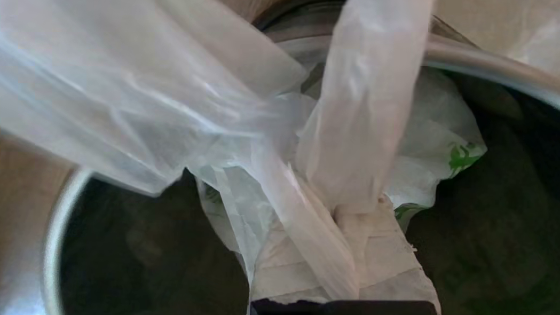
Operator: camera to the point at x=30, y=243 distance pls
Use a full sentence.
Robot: From the viewpoint of this photo, the point at x=30, y=243 is 21.0 inches away.
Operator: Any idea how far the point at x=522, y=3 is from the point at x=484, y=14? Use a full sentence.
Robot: The estimated distance from the point at x=484, y=14 to the point at x=522, y=3 is 1.4 inches.
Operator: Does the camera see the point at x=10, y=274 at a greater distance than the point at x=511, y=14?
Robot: yes
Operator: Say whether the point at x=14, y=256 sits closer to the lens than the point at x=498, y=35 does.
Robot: no
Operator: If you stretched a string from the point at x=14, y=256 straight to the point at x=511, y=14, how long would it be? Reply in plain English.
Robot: Straight-line distance, the point at x=14, y=256 to the point at x=511, y=14: 28.9 inches.
